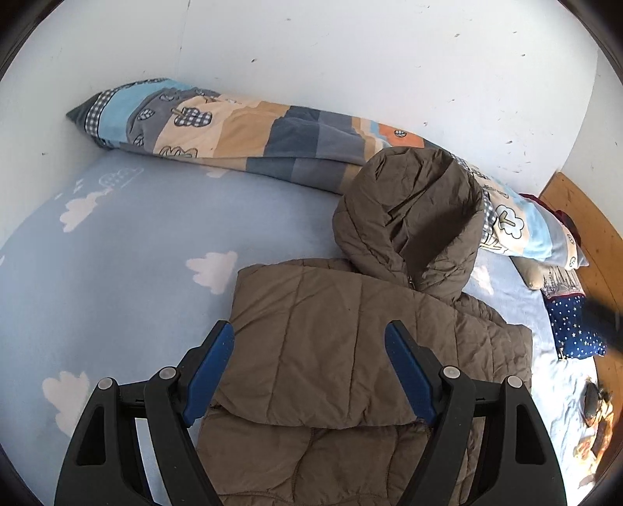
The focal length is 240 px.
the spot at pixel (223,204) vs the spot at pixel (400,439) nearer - the spot at pixel (400,439)
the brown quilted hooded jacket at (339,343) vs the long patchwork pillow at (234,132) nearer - the brown quilted hooded jacket
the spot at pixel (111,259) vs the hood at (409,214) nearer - the spot at pixel (111,259)
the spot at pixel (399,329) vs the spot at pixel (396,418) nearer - the spot at pixel (399,329)
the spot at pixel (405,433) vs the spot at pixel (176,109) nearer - the spot at pixel (405,433)
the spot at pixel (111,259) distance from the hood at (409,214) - 21 in
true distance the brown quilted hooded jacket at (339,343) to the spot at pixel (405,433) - 5 in
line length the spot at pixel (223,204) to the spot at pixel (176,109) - 12 in
